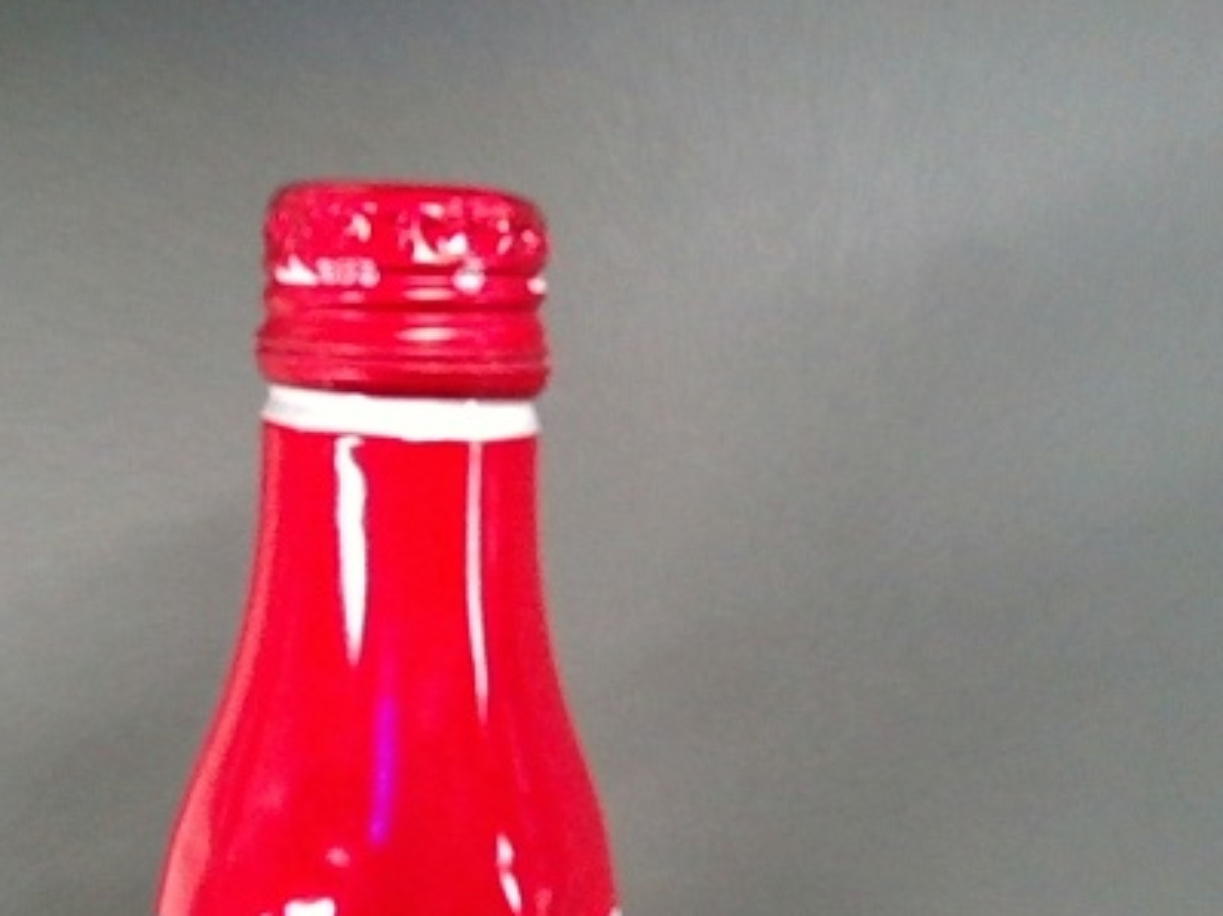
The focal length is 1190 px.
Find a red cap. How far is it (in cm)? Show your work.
Pixel: (406, 277)
Edge pixels: (264, 282), (543, 296)
Apparent size = √((543 - 264)² + (296 - 282)²) = 279 px
Physical size ≈ 2.6 cm
Distance = focal length · physical size / apparent size = 1190 · 2.6 / 279 = 11.1 cm
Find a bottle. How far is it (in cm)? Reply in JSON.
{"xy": [387, 874], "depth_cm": 10.5}
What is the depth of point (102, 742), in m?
0.287
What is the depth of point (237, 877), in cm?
11.0
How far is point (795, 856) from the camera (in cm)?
30.2
